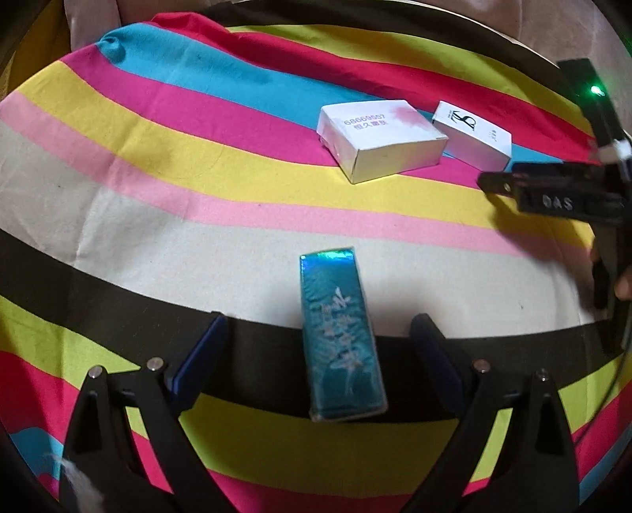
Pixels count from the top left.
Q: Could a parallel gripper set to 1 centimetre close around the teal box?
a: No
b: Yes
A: a
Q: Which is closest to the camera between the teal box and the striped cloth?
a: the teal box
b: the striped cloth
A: a
